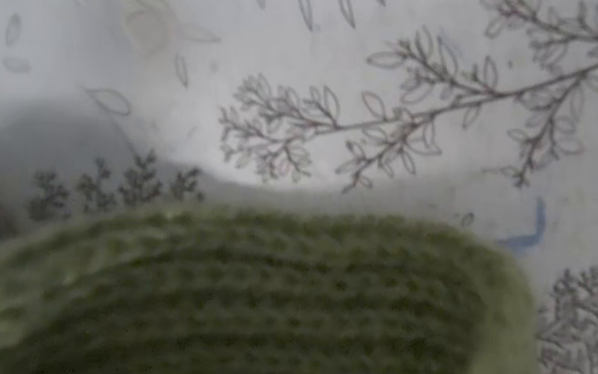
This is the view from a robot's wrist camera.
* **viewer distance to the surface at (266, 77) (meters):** 0.100
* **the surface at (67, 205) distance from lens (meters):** 0.116
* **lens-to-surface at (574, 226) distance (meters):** 0.085
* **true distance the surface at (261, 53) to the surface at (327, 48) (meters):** 0.012
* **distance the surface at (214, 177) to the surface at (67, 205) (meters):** 0.031
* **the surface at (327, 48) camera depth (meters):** 0.096
